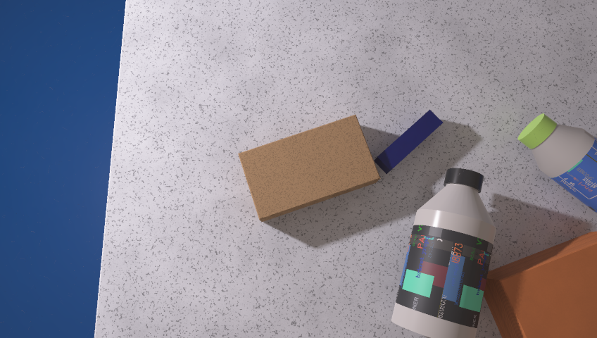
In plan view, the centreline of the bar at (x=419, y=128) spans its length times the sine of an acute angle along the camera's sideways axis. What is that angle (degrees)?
51°
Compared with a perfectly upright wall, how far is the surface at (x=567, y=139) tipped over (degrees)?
62°
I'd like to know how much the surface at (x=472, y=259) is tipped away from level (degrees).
16°
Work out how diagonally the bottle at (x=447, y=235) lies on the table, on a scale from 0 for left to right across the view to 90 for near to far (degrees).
74°
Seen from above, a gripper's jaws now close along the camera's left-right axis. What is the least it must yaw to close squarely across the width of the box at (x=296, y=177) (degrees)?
74°
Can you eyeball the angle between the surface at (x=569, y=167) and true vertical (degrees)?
41°
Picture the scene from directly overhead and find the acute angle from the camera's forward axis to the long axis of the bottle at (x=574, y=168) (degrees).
46°
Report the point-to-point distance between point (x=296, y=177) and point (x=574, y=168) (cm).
23.2 centimeters
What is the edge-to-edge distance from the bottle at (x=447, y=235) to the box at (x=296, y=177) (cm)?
4.0 centimeters
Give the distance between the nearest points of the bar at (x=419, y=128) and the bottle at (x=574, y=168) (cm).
6.8 centimeters
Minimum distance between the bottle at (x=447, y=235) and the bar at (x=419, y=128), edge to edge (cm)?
3.3 centimeters
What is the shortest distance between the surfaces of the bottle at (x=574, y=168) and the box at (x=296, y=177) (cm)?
13.1 centimeters
